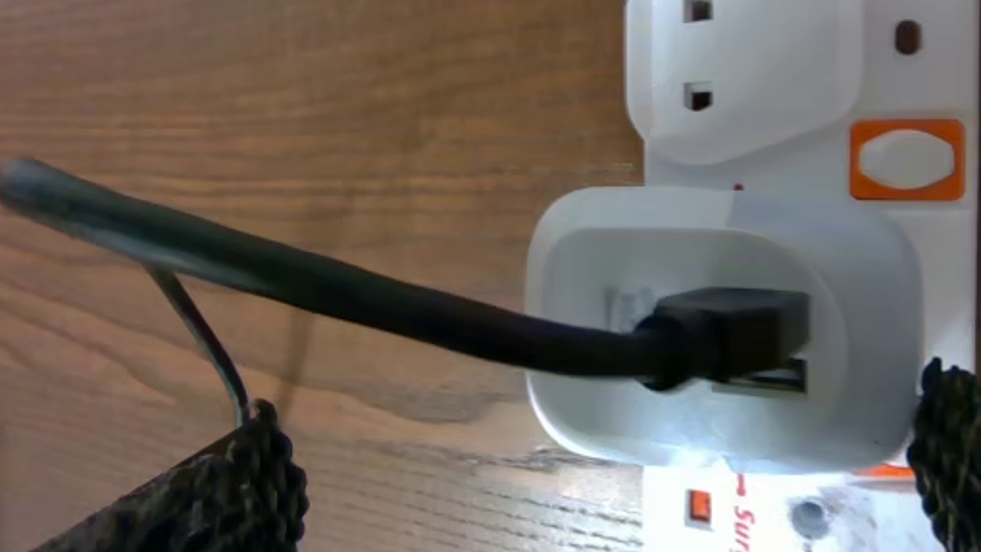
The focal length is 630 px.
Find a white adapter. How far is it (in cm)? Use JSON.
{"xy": [804, 10], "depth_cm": 12.2}
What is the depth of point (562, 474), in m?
0.176
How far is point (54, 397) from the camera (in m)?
0.273
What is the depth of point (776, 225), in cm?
9.7
